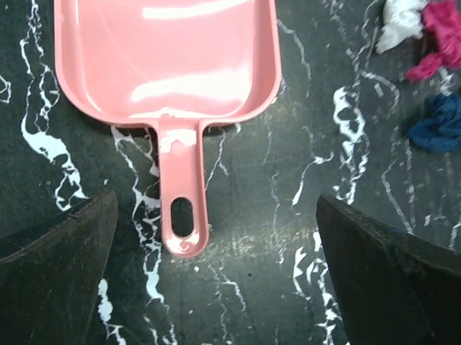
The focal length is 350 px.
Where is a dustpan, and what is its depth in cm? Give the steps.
Position in the image: (167, 44)
Opposite edges: (72, 102), (275, 99)
Span in pixels = √((275 − 72)² + (102 − 99)²) = 203 px
Physical span ≈ 12.6 cm
Depth = focal length × physical span / span in pixels = 350 × 12.6 / 203 = 21.7 cm
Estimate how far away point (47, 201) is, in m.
0.22
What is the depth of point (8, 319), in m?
0.07
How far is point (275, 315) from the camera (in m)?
0.25
